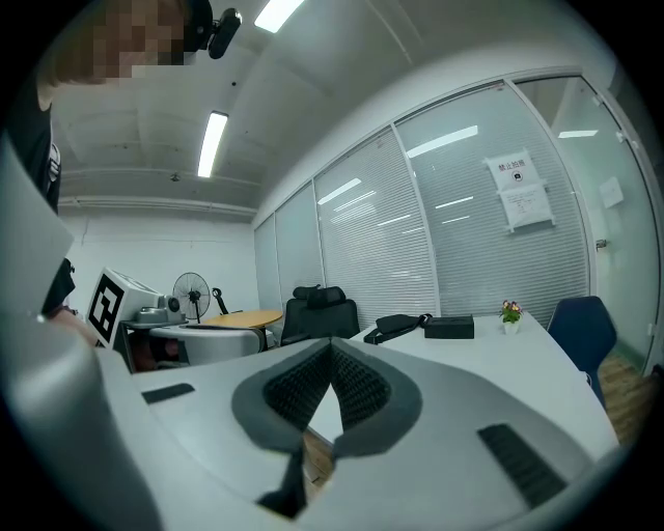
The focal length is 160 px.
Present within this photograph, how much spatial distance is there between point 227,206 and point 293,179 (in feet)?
5.12

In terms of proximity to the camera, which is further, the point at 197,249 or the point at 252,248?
the point at 252,248

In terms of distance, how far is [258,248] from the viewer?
3.03m

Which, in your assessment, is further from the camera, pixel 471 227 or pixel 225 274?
pixel 225 274

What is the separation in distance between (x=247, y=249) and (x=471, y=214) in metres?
3.62

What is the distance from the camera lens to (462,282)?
2.658ft

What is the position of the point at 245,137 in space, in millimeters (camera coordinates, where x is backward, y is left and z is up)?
(-2007, 1454, 2114)

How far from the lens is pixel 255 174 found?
2946 millimetres

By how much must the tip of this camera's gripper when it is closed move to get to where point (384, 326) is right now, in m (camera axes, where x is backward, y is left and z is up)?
(-0.754, -0.315, -0.319)

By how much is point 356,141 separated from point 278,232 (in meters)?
1.70

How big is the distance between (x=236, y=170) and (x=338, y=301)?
3311 mm

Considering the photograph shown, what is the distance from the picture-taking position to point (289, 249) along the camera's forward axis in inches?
84.63

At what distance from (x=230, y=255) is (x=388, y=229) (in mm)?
3099

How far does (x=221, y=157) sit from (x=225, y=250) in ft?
6.02

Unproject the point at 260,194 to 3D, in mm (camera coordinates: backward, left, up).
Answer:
(-2933, 1474, 1427)

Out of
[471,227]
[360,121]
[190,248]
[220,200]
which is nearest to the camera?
[471,227]

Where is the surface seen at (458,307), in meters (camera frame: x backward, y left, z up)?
(-0.823, -0.805, -0.284)

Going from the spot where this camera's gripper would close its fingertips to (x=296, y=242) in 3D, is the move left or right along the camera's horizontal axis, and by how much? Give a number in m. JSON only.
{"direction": "left", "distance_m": 0.468}

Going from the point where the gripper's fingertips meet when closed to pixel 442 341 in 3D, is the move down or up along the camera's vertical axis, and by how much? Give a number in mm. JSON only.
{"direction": "down", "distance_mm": 314}

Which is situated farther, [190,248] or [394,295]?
[190,248]

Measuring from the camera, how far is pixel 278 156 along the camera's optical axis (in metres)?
2.42

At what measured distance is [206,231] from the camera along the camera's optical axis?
2.68 metres

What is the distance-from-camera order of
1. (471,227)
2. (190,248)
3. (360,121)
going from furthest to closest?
(190,248)
(360,121)
(471,227)

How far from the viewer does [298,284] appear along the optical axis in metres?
2.02

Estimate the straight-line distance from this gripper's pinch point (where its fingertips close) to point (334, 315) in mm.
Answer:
1271

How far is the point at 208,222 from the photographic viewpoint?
2710 millimetres

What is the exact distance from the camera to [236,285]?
9.473 feet
